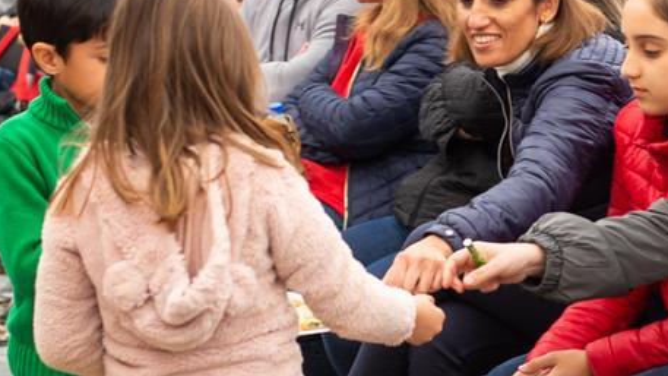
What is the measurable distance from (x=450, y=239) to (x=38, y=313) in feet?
3.19

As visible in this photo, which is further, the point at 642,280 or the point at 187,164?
the point at 642,280

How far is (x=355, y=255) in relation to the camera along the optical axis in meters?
4.51

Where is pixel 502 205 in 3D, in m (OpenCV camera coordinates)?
(0.38, 0.04, 3.73)

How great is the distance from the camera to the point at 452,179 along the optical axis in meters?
4.28

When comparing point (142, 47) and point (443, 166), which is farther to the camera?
point (443, 166)

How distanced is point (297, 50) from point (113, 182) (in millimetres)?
2721

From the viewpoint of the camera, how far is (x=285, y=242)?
9.53 ft

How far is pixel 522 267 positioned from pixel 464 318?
0.58 meters

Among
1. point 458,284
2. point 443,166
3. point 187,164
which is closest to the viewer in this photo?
point 187,164

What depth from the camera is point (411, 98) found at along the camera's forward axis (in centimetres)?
463

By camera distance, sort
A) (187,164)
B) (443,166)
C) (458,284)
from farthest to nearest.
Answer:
(443,166)
(458,284)
(187,164)

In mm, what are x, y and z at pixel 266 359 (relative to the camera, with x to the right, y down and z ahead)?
(-120, 307, 2974)

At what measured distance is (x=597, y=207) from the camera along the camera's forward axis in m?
4.06

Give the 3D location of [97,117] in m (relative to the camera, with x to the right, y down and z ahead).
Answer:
(-0.43, -0.13, 2.97)

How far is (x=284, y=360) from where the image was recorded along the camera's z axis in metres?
3.01

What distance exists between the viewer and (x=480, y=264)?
138 inches

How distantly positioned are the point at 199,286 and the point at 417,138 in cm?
200

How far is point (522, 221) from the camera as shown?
3.74m

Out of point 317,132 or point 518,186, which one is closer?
point 518,186

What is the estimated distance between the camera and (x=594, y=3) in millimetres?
4528

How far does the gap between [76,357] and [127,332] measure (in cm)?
13

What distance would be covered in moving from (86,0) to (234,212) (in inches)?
33.7
